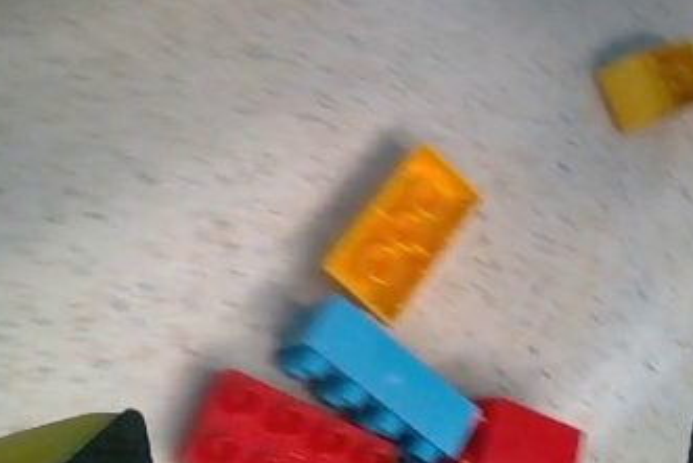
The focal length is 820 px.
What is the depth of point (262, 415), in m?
0.252
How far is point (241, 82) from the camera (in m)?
0.302
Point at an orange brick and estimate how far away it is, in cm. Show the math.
Pixel: (400, 229)
Edge pixels: (367, 202), (438, 258)
Span in the image = √((438 − 367)² + (258 − 202)²) = 90 px
Physical span ≈ 3.3 cm
Distance from the camera = focal length × physical span / span in the image = 820 × 3.3 / 90 = 30.1 cm
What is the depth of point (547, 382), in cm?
32.5
